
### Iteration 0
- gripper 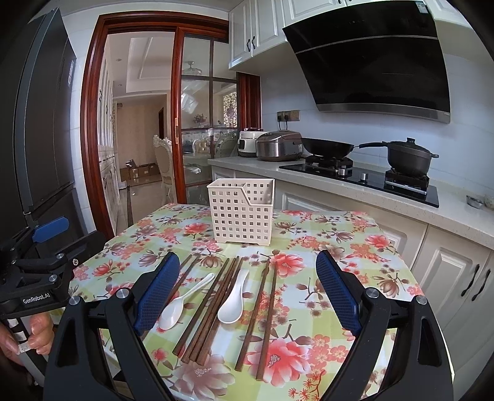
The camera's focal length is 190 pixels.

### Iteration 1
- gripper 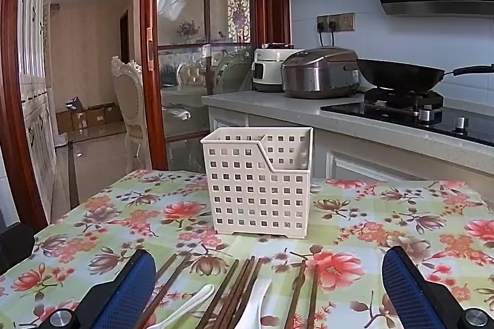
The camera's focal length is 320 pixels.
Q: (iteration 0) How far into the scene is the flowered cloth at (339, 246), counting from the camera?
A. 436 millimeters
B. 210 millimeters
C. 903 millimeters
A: A. 436 millimeters
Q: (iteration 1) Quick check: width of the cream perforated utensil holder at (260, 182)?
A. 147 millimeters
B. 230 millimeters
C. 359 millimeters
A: A. 147 millimeters
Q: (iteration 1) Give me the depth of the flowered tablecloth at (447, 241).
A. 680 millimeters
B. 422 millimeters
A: B. 422 millimeters
